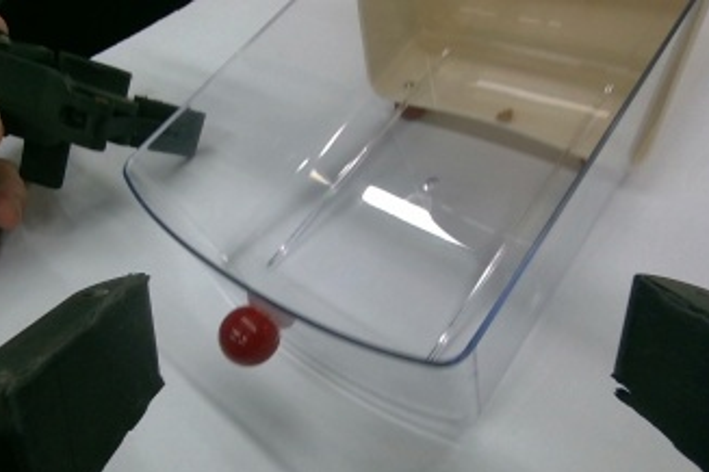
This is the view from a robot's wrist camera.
**Using the knob as the baseline, is the drawer near (395, 250) farther from the camera or closer to it?**
farther

**Which way must the drawer near (395, 250) move to reach the knob, left or right?**
left

**Based on the image, is the knob less than 3 cm across? True or false?**
true

**Up or down: where is the drawer near (395, 250) in the image relative to the knob?**
up

